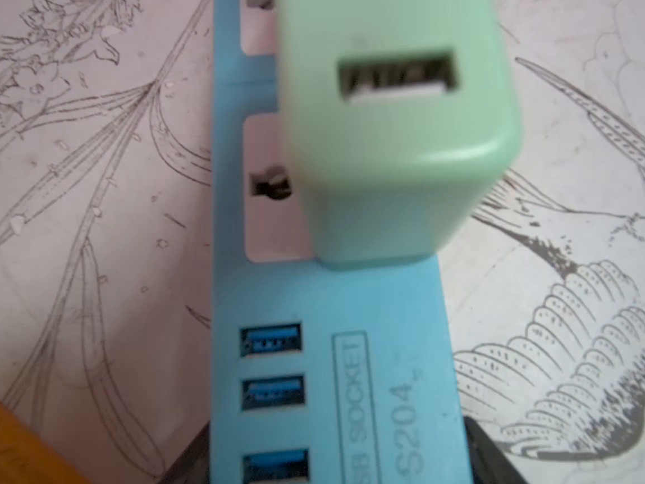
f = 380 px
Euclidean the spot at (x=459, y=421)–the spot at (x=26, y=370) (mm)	112
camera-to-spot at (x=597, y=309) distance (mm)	101
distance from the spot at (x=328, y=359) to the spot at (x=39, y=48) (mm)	140
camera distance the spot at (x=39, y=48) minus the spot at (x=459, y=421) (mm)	62
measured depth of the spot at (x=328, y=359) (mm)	73
